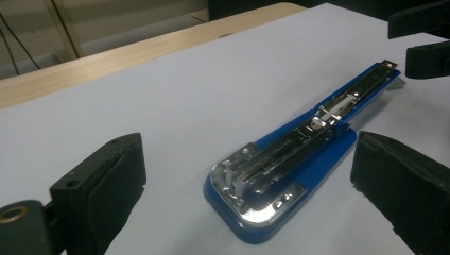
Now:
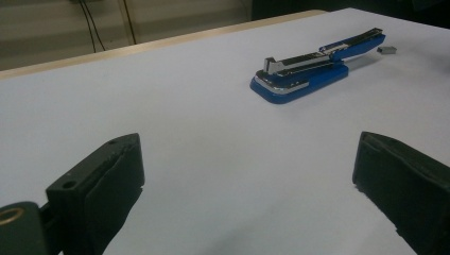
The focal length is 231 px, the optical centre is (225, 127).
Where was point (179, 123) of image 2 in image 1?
out of view
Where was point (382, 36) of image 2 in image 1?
[396, 73]
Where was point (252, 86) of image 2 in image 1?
[208, 196]
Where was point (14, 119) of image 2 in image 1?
out of view
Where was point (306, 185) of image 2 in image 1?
out of view
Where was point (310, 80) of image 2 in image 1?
[306, 175]
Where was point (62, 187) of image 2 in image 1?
on the gripper
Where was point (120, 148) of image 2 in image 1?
on the gripper
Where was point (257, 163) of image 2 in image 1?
out of view
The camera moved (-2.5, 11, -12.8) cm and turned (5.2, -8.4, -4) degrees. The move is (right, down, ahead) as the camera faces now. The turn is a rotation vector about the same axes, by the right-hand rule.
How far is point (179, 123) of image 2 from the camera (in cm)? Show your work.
In image 1: out of view, so can't triangulate
Estimated depth ≈ 23.3 cm
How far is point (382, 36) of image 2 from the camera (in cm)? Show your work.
In image 1: (396, 73)
Lens distortion: small
Without the rotation = (396, 73) rotated by (-5.2, 8.4, 4) degrees = (455, 104)
Parallax in x = 455 − 382 = 73 px
Pixels from centre = 455 − 225 = 230 px
Depth = (focal length × move right − pixels from centre × move ahead) / parallax = (231 × (-2.5) − 230 × (-12.8)) / 73 = (-577.5 − (-2944)) / 73 = 2366.5 / 73 = 32.4 cm
